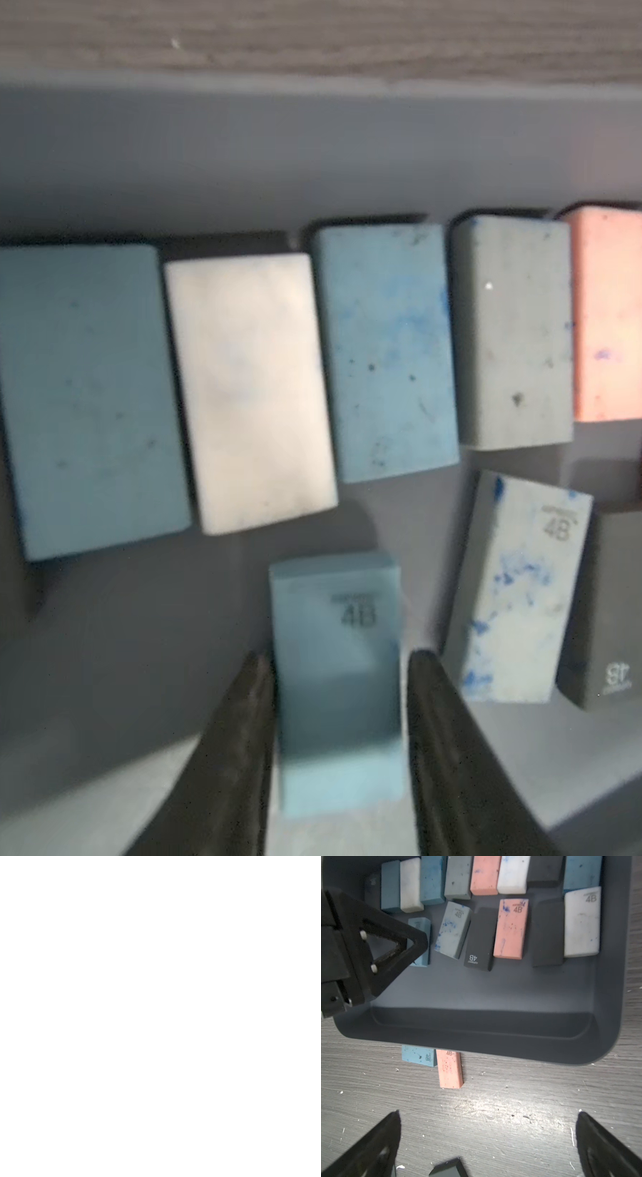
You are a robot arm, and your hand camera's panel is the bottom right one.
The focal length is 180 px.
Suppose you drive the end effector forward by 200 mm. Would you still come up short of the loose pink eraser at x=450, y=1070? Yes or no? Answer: No.
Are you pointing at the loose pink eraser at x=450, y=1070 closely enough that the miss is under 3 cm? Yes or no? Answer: No.
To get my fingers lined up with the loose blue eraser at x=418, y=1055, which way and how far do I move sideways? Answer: Left 8.4 cm.
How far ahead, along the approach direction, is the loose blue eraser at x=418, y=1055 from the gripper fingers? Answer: 9.9 cm.
